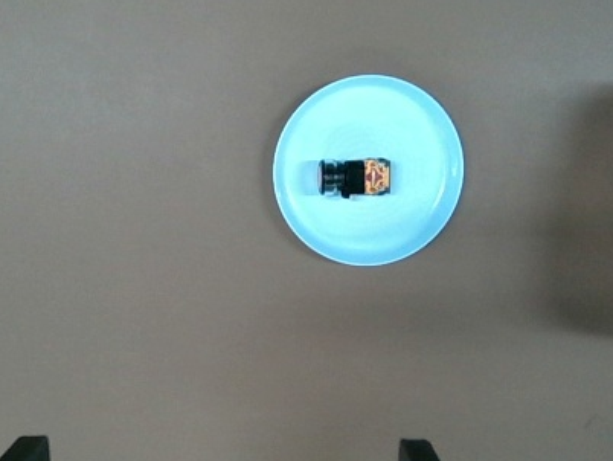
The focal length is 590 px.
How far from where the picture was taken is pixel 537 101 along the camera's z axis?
1.988 feet

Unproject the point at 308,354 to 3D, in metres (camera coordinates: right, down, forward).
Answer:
(0.002, 0.133, 0.629)

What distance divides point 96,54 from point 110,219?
6.44 inches

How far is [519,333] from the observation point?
639 millimetres

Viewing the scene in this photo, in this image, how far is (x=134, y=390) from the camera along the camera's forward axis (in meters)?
0.623

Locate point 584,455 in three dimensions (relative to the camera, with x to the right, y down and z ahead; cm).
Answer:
(30.5, 24.8, 66.3)

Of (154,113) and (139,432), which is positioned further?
(139,432)

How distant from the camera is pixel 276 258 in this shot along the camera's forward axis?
61.2 centimetres

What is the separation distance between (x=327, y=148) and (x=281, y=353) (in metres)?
0.219

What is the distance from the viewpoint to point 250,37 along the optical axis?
0.580m

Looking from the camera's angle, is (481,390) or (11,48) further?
(481,390)

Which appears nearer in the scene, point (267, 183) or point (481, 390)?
point (267, 183)

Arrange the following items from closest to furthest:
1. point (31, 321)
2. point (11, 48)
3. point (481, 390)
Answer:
point (11, 48)
point (31, 321)
point (481, 390)

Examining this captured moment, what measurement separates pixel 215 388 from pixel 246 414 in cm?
4.4

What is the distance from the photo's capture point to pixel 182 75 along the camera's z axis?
0.580 metres

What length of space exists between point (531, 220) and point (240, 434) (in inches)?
15.01

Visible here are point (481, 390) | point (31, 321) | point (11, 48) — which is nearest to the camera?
point (11, 48)

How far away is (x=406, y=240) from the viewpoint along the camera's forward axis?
606mm

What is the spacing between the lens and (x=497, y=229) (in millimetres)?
622

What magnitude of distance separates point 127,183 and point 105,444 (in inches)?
11.38

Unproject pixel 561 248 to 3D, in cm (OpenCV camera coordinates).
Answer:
(26.2, 1.9, 62.9)

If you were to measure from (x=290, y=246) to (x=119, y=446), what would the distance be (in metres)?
0.292

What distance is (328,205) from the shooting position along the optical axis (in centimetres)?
60.1
